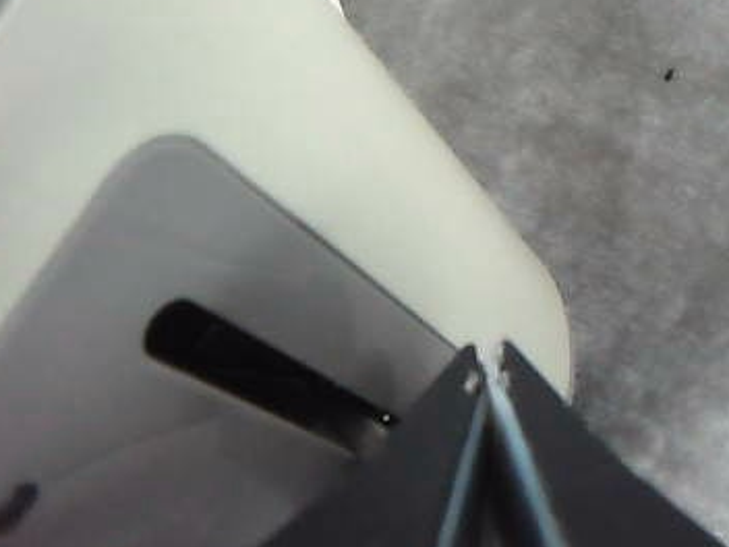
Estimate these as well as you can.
### Depth estimate for pixel (324, 461), please.
[A] 5.2 inches
[B] 3.5 inches
[A] 5.2 inches

### distance camera the lever panel located at (255, 365)
[A] 2.2 inches
[B] 20.1 inches
[C] 4.6 inches
[D] 9.6 inches
[C] 4.6 inches

### Quick one: depth of pixel (274, 320)?
[A] 7.7 inches
[B] 4.5 inches
[B] 4.5 inches

### Pixel (701, 268) is how far from the camera?
[A] 8.5 inches
[B] 4.3 inches
[A] 8.5 inches

### I'd like to know the distance between pixel (297, 303) and the lever panel located at (255, 365).
0.4 inches

### From this vantage point, how far off is pixel (297, 303)?
[A] 13.7 inches
[B] 7.9 inches
[C] 4.6 inches
[D] 2.6 inches
[C] 4.6 inches

### Which one is closer up, pixel (522, 363) or pixel (172, 272)?
[A] pixel (522, 363)
[B] pixel (172, 272)
[B] pixel (172, 272)

